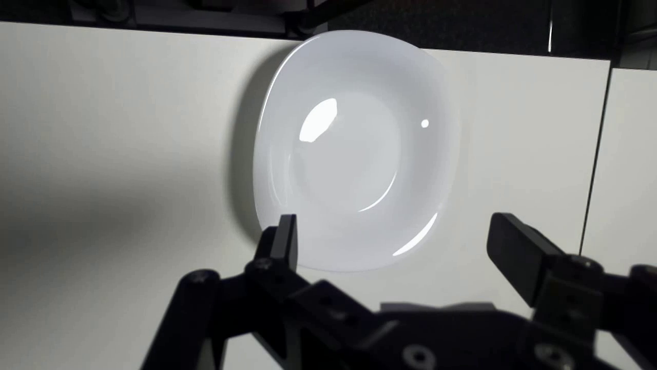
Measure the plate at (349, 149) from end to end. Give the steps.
Physical span ≈ 21.9 cm
Edges: (334, 271), (377, 34)
Apparent span = √((377 - 334)² + (271 - 34)²) = 241 px
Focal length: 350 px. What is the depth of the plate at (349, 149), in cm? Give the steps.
Depth = focal length × physical span / apparent span = 350 × 21.9 / 241 = 31.8 cm
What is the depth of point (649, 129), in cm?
56.5
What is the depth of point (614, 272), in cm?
61.2
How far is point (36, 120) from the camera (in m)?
0.243
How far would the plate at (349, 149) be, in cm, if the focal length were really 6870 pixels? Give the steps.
Depth = focal length × physical span / apparent span = 6870 × 21.9 / 241 = 624.3 cm
